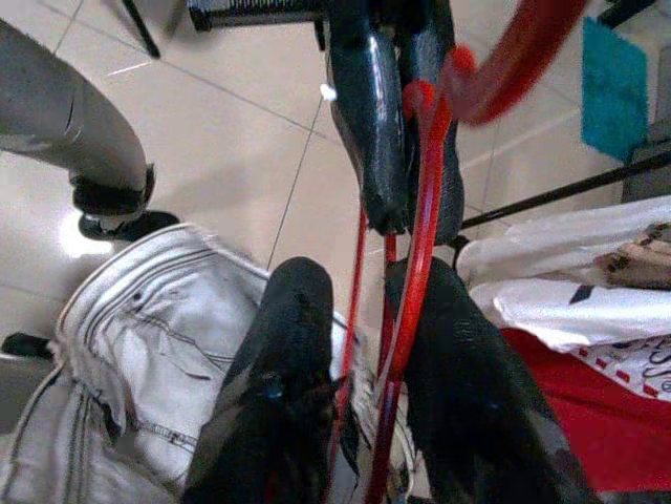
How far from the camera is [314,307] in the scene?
7.7 cm

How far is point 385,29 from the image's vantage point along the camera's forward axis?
0.099 metres

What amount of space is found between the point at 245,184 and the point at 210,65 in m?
0.263

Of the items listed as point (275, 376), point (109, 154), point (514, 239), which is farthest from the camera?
point (514, 239)

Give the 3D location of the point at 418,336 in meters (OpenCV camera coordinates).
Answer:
(0.014, 0.015, 0.069)

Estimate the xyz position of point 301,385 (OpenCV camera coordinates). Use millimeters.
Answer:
(-5, 21, 64)

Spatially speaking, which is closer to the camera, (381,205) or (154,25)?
(381,205)

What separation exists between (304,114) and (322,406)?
93.6 centimetres

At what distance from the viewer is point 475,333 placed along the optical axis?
0.066m

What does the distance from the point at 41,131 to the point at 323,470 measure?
363 mm

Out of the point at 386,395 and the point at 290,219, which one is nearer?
the point at 386,395

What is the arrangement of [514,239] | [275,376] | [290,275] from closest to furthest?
[275,376] < [290,275] < [514,239]

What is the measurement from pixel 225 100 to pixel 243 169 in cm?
15.3

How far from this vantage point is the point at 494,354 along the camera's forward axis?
2.46 inches

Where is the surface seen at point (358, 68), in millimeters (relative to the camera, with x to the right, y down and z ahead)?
(5, -40, 97)

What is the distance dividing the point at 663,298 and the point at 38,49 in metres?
0.597

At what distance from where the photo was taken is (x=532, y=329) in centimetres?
54.4

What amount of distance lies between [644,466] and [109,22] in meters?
1.066

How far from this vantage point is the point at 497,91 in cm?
5.6

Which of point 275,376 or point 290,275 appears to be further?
point 290,275

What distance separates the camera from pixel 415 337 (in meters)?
0.070

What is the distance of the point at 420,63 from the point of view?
0.096 metres

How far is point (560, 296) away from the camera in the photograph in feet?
1.732
